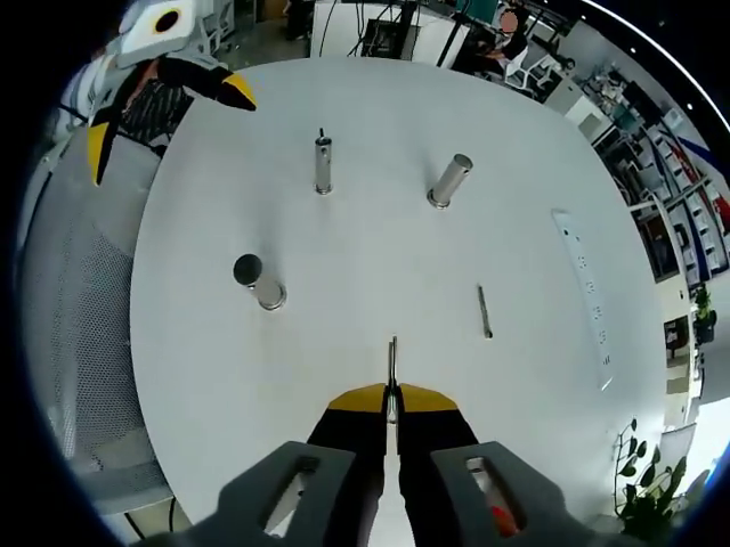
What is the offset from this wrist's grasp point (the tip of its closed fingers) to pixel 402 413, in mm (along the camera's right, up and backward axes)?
(4, 10, 43)

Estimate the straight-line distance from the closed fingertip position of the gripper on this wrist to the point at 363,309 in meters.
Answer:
0.085

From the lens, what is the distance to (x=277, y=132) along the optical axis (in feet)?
0.806

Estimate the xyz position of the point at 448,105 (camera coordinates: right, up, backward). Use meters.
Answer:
(0.122, 0.309, -0.336)

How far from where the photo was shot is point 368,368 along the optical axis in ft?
0.610

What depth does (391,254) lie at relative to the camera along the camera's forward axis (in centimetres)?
22.1

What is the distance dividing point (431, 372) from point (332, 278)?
11.7 cm

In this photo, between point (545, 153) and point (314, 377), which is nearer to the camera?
point (314, 377)

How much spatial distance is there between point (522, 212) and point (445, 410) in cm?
29.9

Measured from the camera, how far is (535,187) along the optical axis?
0.310 m

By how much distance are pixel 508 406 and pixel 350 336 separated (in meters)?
0.174

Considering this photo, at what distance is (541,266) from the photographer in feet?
0.847

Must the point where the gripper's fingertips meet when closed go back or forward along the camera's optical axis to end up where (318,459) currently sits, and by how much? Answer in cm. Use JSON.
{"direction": "back", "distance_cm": 7.4}

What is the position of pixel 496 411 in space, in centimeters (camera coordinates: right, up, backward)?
(11.5, -13.1, -19.2)

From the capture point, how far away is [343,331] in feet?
0.629

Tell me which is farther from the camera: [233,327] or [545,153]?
[545,153]

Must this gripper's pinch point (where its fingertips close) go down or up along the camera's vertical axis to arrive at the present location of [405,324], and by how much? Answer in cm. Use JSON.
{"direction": "up", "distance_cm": 2.3}

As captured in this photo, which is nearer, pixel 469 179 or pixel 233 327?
pixel 233 327

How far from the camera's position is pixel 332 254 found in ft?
0.689

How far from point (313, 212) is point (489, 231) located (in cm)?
19.4

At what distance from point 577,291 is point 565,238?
0.275 feet

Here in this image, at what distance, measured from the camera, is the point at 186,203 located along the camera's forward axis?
195 millimetres

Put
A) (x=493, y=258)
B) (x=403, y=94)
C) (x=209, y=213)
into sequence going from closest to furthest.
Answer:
(x=209, y=213) < (x=493, y=258) < (x=403, y=94)

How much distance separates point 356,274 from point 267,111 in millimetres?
281

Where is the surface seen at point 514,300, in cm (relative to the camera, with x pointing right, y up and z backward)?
(14.6, -2.3, -23.4)

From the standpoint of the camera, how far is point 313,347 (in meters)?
0.183

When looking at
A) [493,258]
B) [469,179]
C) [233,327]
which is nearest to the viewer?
[233,327]
